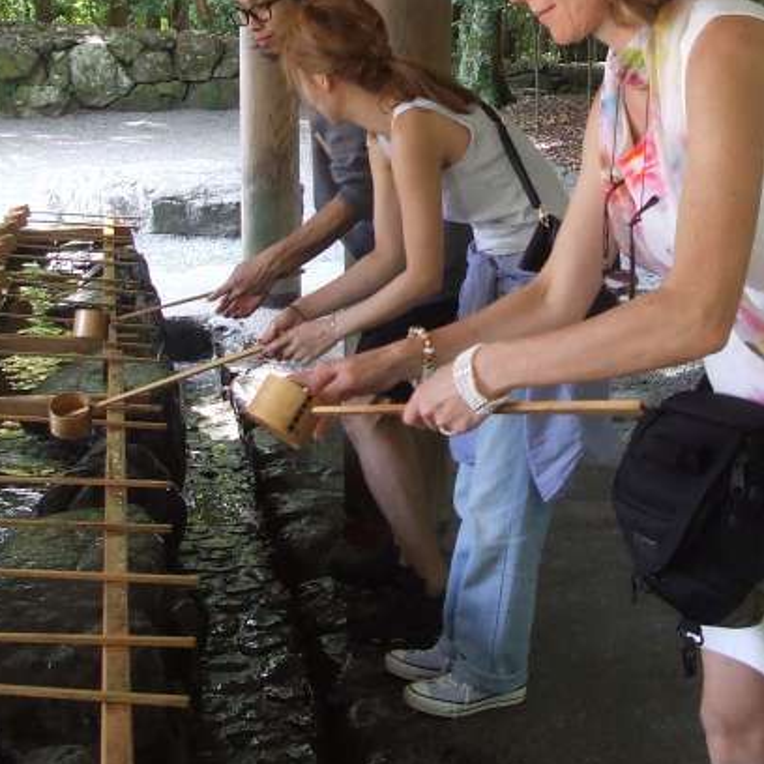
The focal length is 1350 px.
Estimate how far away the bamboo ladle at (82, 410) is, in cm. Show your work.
Edge pixels: (48, 407), (259, 354)
Real size ≈ 36.9 cm
Size in pixels = √((259 - 48)² + (407 - 354)²) = 218 px
Distance from the camera = focal length × real size / size in pixels = 1350 × 36.9 / 218 = 228.5 cm
